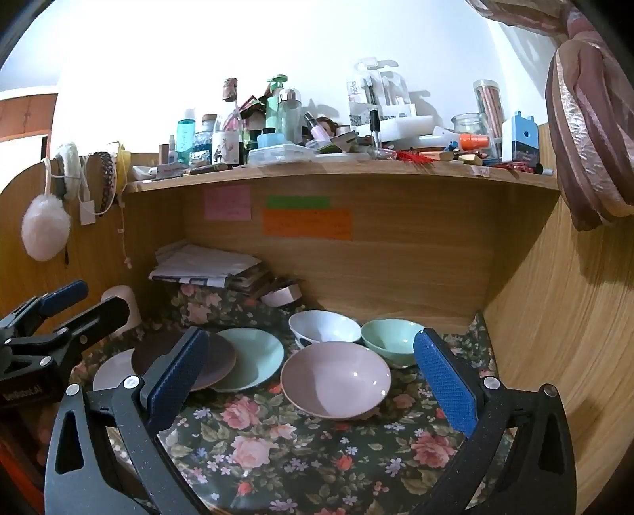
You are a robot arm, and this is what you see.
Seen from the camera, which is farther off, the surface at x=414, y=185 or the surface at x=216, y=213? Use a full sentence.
Checking the surface at x=414, y=185 against the surface at x=216, y=213, the farther from the camera turns out to be the surface at x=216, y=213.
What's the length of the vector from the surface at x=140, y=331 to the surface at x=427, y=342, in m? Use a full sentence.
Measured in 3D, the distance from the surface at x=140, y=331 to the surface at x=427, y=342 is 0.534 m.
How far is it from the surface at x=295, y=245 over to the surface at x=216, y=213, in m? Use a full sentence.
Taking depth into account, the surface at x=295, y=245 and the surface at x=216, y=213 are 0.233 m apart.
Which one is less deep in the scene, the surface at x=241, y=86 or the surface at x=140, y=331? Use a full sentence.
Between the surface at x=241, y=86 and the surface at x=140, y=331, the one closer to the camera is the surface at x=140, y=331.
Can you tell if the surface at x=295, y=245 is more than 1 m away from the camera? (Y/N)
N
